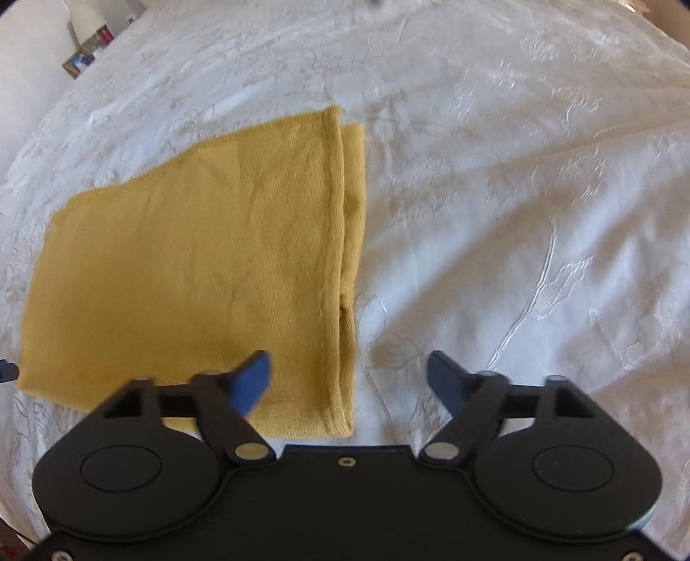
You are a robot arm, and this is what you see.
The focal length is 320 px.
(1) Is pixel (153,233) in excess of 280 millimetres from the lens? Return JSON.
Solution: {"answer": false}
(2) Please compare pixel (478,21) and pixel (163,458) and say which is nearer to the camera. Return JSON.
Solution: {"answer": "pixel (163,458)"}
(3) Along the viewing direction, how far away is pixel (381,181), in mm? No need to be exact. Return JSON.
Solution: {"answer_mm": 204}
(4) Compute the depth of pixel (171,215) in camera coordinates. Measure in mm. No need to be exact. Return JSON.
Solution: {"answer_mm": 224}
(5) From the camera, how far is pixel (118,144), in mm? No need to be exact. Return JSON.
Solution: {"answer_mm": 310}
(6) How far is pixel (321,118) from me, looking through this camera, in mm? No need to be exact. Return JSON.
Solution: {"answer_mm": 225}
